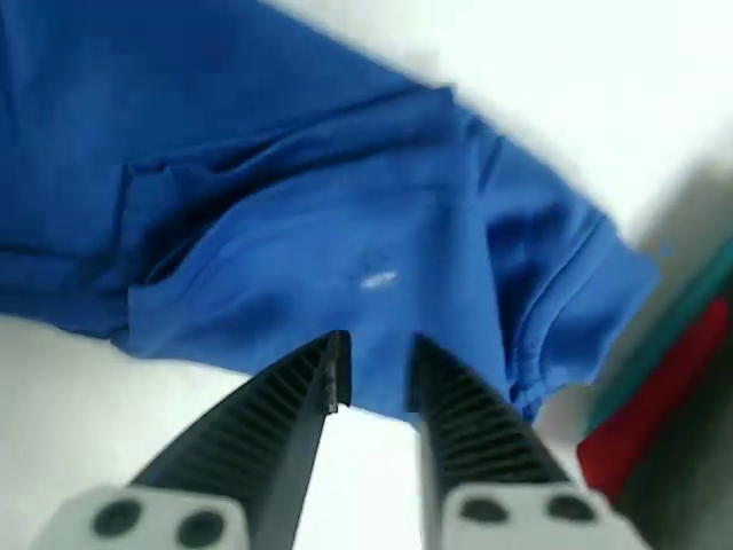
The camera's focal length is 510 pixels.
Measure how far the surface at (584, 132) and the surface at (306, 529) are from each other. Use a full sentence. distance from the surface at (584, 132) to the surface at (306, 529) is roughly 18.7 centimetres
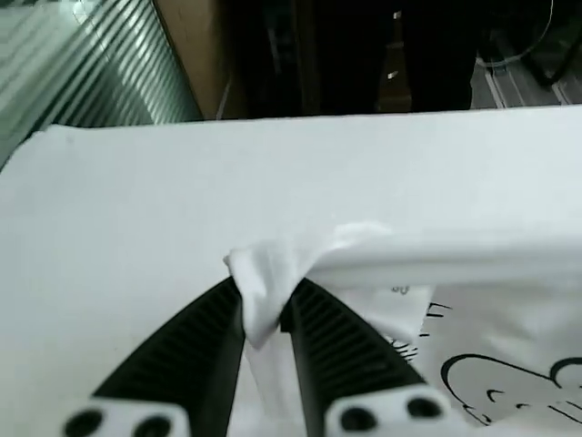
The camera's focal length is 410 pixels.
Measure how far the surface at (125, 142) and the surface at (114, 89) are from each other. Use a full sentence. distance from the surface at (125, 142) to the surface at (114, 89) is roughly 44.5 centimetres
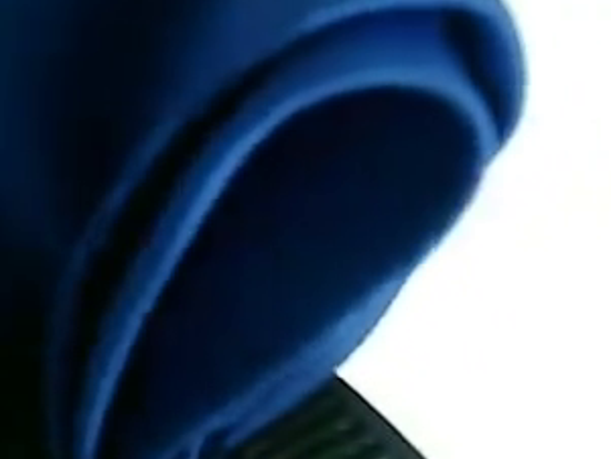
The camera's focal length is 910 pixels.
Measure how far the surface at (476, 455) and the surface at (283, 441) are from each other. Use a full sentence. distance from the surface at (476, 455) to the surface at (283, 441) is roughly 16.9 centimetres
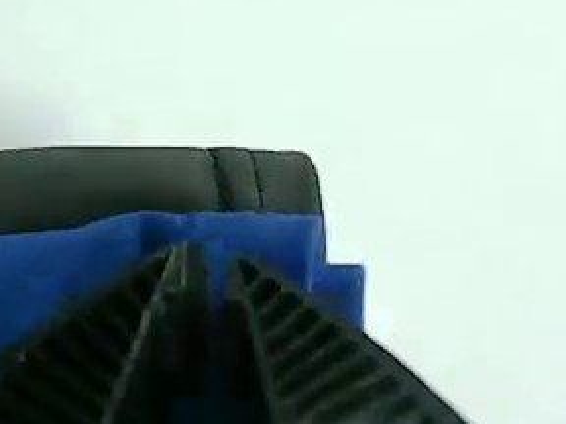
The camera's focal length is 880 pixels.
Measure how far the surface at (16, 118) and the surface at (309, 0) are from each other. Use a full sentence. distance from the surface at (16, 118) to the surface at (309, 0) is roughly 9.8 centimetres
